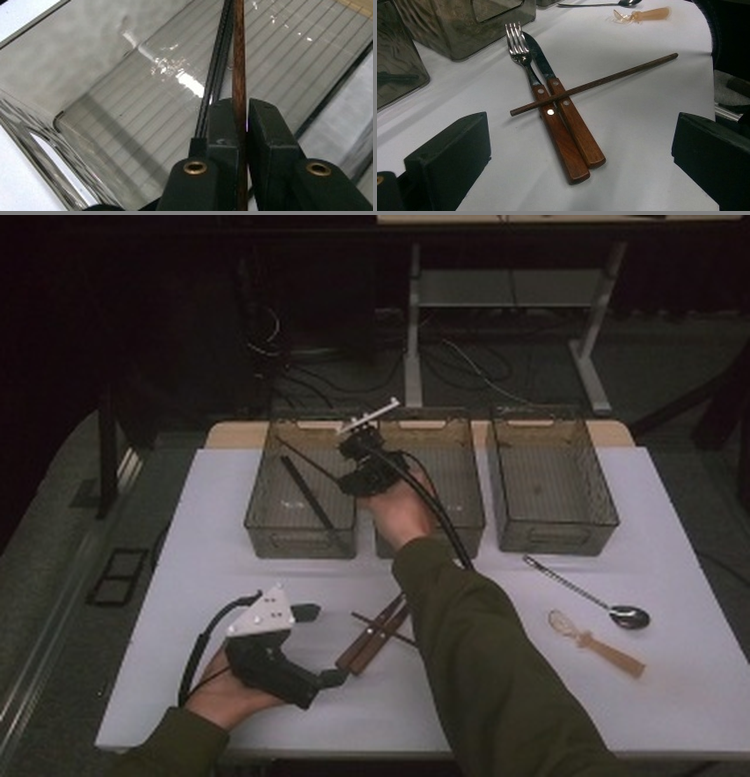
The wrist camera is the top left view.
Please determine whether point (x=69, y=33) is closer to the camera than point (x=276, y=49).
Answer: yes
How much is the distance from point (x=9, y=89) to the dark chopstick at (x=215, y=66), in cm?
Answer: 13.9
Distance of point (x=126, y=59) from the lens, in cm?
Answer: 24.2
